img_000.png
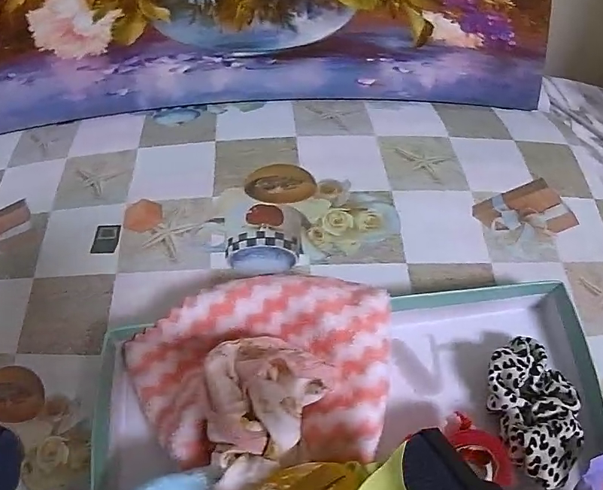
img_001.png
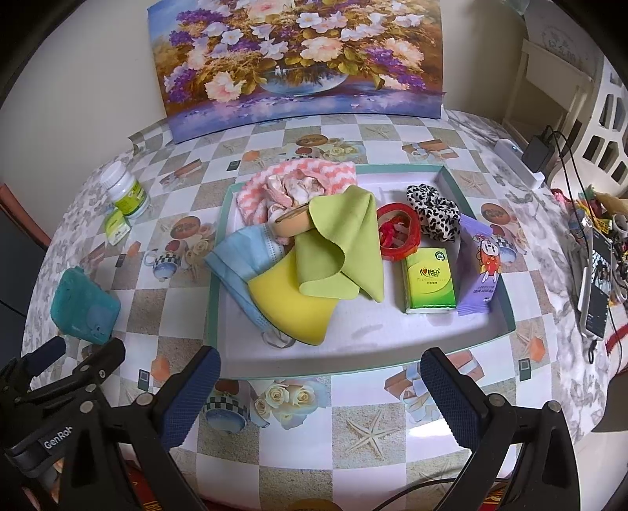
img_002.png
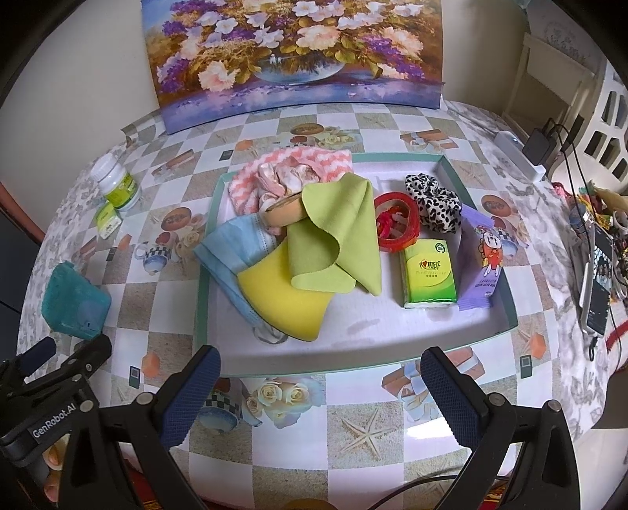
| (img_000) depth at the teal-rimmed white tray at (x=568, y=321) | 26.4 centimetres. |
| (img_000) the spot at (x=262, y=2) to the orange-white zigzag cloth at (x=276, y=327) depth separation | 10.3 centimetres. |
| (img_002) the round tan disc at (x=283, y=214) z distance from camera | 16.0 centimetres. |
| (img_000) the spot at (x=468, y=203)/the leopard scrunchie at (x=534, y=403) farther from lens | The spot at (x=468, y=203). |
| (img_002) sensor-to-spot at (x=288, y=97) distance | 36.6 centimetres. |
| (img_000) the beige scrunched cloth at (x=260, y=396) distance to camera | 19.2 centimetres. |
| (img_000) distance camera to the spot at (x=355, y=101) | 40.8 centimetres. |
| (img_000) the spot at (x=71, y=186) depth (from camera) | 34.3 centimetres. |
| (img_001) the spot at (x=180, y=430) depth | 6.2 centimetres. |
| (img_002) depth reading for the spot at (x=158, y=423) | 5.4 centimetres. |
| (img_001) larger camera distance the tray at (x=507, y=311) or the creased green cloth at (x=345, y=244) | The tray. |
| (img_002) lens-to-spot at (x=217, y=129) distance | 37.1 centimetres. |
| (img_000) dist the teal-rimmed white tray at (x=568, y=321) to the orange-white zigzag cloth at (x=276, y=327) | 19.2 centimetres. |
